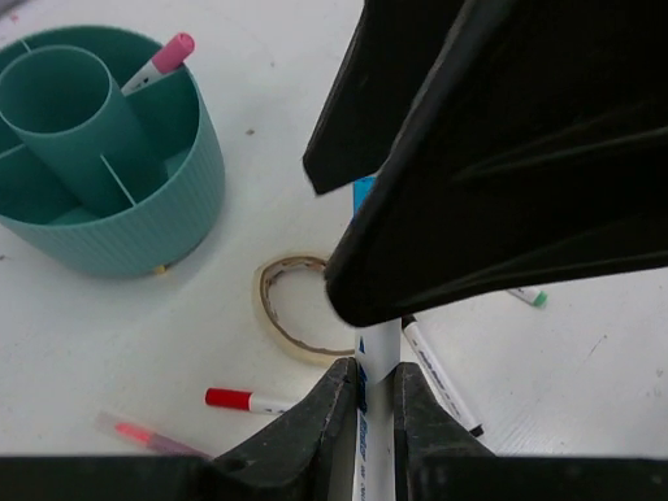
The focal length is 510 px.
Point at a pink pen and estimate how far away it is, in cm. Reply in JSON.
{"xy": [168, 59], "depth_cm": 31.3}
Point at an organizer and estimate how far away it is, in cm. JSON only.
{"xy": [108, 178], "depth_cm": 31.7}
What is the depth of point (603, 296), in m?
0.40
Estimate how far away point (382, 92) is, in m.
0.14
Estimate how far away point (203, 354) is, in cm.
36.3
